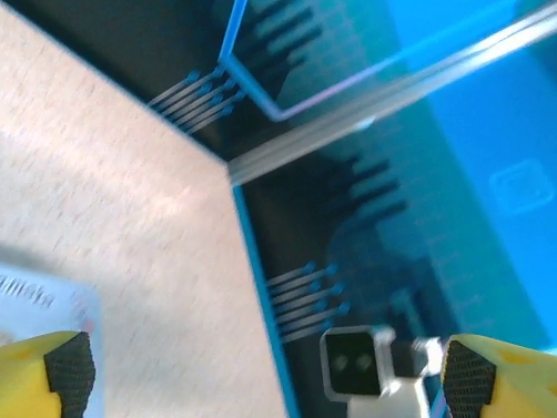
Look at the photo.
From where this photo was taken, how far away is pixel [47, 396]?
Pixel [47, 396] appears at a camera distance of 7.6 centimeters.
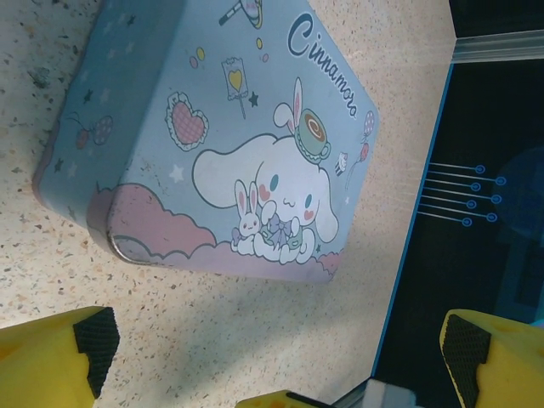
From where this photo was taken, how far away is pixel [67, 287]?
Pixel [67, 287] appears at a camera distance of 16.4 centimeters.
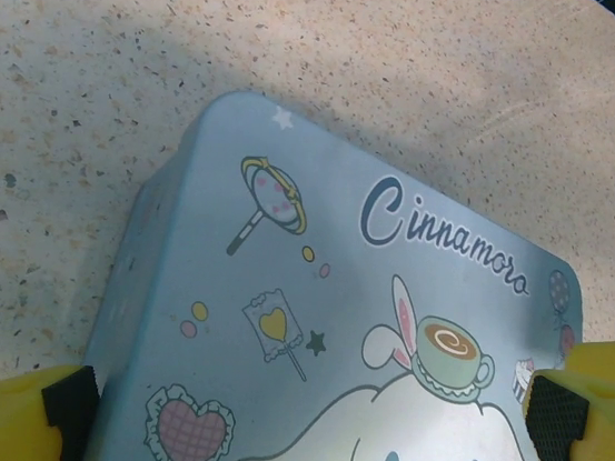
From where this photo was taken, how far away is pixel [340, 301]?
Pixel [340, 301] appears at a camera distance of 11.0 centimeters.
